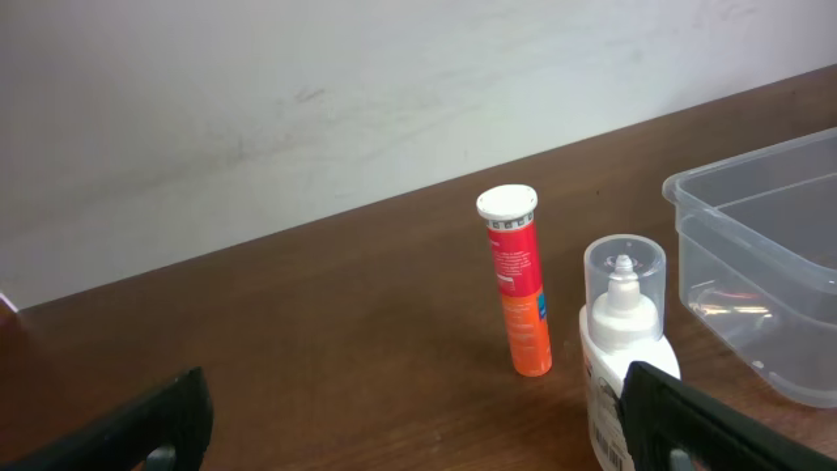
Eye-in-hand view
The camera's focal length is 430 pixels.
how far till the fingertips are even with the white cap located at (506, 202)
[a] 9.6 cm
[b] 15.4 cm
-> b
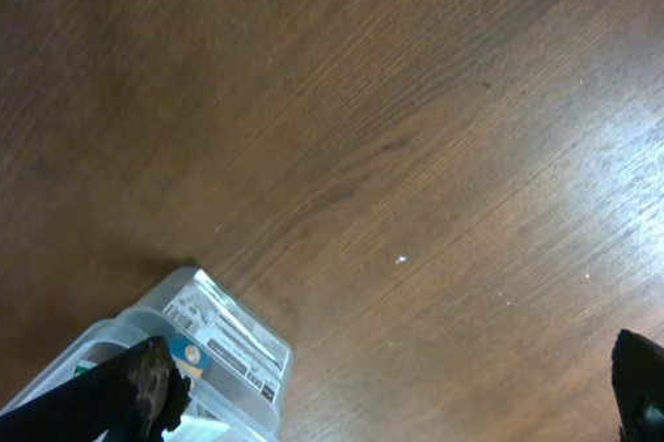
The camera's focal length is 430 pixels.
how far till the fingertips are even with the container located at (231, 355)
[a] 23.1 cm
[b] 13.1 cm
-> b
